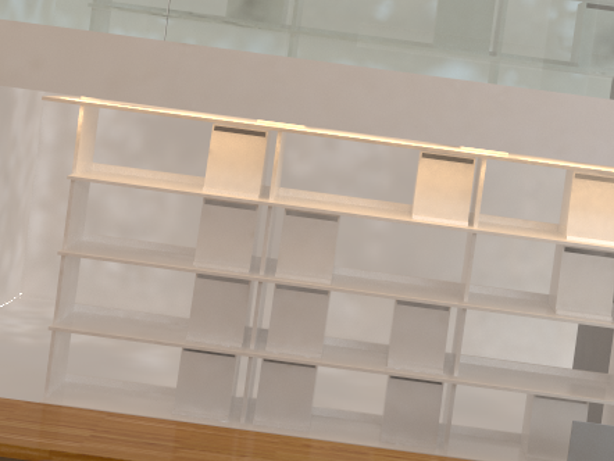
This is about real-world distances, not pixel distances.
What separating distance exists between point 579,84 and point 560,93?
0.14 metres

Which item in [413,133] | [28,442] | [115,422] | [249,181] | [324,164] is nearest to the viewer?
[413,133]

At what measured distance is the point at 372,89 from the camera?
409 centimetres

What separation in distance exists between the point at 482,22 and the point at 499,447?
2247 millimetres

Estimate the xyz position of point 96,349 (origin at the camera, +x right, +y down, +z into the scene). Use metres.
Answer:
(-1.39, 0.78, 8.38)

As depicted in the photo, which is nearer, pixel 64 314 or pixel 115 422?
pixel 115 422

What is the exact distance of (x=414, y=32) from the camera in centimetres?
416

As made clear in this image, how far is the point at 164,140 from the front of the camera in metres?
9.55

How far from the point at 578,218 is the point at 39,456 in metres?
2.46

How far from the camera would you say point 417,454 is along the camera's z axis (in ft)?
15.7

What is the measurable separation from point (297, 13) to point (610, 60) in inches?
42.7

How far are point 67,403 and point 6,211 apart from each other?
12.6ft

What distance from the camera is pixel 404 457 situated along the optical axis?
15.5ft

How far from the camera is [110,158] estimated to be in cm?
959

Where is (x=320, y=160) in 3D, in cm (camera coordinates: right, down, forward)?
(10, -54, 949)

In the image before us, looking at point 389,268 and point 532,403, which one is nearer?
point 532,403

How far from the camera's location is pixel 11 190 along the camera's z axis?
9.11 meters

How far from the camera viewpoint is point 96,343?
28.0 ft

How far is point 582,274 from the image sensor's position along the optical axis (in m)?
5.39

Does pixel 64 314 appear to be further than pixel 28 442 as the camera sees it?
Yes

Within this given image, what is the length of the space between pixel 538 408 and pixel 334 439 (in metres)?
0.91

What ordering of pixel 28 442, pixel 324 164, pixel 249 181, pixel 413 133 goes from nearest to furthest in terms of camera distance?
pixel 413 133, pixel 28 442, pixel 249 181, pixel 324 164

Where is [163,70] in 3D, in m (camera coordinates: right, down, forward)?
(-0.48, -0.54, 4.13)
